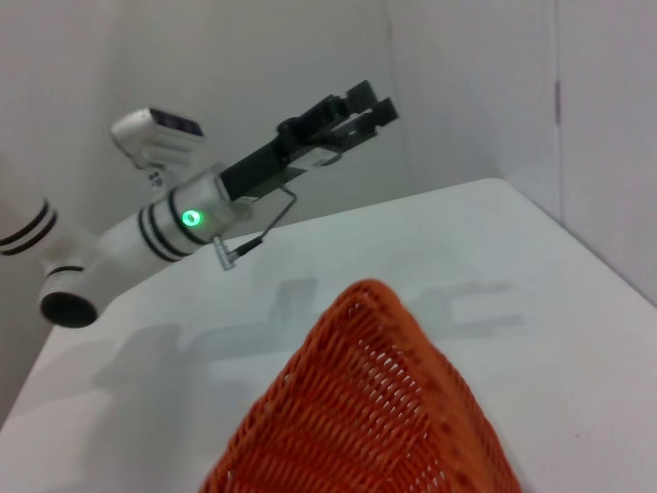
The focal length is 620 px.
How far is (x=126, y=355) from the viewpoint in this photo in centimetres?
68.8

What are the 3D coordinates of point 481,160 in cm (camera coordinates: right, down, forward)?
(21.2, -12.6, 90.4)

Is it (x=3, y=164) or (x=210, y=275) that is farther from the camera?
(x=210, y=275)

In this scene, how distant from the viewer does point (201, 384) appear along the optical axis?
61.0 centimetres

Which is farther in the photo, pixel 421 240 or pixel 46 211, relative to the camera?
pixel 421 240

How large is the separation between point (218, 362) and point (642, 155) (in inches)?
17.14

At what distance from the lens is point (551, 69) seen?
2.067 ft

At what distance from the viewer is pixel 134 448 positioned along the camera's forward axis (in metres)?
0.553

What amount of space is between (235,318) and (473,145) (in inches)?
17.72

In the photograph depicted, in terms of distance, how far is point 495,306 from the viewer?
0.603 metres

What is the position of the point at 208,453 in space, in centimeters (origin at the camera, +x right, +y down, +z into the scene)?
(-10.6, 17.3, 52.6)

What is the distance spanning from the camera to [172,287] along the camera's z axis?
805 millimetres

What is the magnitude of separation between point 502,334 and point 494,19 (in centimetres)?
39.0

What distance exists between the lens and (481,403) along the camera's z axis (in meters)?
0.497

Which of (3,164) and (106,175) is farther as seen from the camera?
(106,175)

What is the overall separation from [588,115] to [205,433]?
452mm

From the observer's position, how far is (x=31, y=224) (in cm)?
53.5
